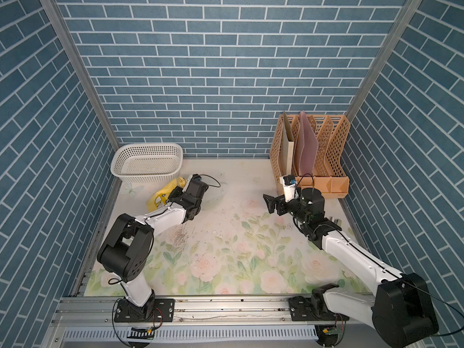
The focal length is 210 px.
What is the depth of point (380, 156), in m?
0.86
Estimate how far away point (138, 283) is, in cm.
57.0
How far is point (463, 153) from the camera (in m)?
0.57
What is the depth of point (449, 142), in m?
0.61
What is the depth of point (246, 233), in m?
0.94
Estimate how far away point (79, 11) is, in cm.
73.0
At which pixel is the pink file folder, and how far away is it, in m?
(306, 143), 0.937 m
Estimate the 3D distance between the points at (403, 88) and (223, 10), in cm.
69.2
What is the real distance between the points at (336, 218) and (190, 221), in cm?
66.9
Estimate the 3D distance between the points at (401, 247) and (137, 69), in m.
1.22
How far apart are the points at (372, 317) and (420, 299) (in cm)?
9.7
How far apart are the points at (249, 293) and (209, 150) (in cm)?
75.0
